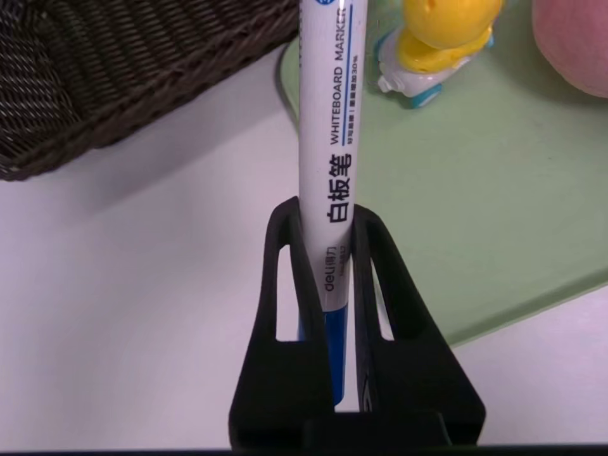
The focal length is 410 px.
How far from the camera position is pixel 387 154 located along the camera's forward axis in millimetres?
323

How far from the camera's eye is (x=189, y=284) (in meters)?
0.35

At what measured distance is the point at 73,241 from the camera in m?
0.37

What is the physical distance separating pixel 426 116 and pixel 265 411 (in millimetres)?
294

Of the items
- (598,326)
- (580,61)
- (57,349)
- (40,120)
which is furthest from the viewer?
(57,349)

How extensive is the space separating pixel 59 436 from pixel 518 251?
0.43 metres

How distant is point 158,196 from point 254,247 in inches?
3.88

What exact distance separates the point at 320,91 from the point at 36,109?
1.068ft

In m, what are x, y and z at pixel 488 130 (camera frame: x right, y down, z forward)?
(0.140, -0.074, 0.311)

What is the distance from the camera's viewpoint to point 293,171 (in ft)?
1.11

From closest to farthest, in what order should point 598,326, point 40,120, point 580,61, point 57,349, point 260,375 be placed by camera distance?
point 260,375 → point 580,61 → point 598,326 → point 40,120 → point 57,349

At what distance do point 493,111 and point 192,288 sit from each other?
11.06 inches

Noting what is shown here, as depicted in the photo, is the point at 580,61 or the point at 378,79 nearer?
the point at 580,61

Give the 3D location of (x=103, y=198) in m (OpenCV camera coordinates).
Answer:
(-0.182, -0.027, 0.366)

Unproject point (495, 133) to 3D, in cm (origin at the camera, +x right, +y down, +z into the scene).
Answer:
(14.5, -7.1, 31.0)

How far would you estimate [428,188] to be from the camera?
1.043 ft

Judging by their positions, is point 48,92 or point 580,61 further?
point 48,92

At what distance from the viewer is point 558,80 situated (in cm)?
30.4

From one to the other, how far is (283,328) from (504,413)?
7.11 inches

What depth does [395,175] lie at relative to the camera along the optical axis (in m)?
0.32

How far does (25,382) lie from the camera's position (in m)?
0.38

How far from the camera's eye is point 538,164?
0.30m
